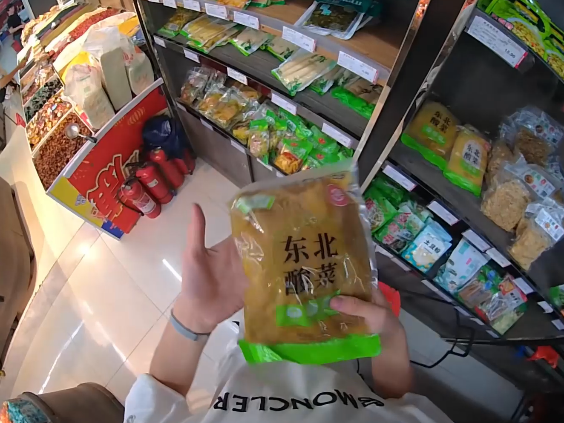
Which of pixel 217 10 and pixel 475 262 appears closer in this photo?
pixel 217 10

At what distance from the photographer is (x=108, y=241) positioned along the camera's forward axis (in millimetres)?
1652

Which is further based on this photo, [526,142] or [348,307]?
[526,142]

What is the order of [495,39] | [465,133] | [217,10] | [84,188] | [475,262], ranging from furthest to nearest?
[84,188], [475,262], [465,133], [217,10], [495,39]

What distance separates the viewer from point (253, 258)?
10.26 inches

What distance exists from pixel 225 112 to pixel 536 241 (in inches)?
57.63

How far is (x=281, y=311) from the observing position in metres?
0.276

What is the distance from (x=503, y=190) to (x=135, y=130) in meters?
1.701

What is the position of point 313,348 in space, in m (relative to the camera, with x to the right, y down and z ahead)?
(0.039, 0.179, 0.306)

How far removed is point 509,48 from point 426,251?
0.898 metres

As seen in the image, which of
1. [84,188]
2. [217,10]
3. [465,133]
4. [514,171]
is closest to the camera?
[514,171]

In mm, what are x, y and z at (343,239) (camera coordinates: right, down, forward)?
(69, 32, 291)

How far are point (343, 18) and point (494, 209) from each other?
2.207ft

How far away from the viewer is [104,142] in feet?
3.645

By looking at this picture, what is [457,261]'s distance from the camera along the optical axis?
92.5cm

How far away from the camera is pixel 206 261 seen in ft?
0.959

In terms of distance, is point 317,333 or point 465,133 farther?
point 465,133

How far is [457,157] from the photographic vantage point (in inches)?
25.80

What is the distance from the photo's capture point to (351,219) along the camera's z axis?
0.309 meters

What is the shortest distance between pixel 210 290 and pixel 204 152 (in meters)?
1.674

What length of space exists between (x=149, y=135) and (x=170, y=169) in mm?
306

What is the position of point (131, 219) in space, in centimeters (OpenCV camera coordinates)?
(-106.7, 5.7, 162.7)

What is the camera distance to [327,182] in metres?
0.323
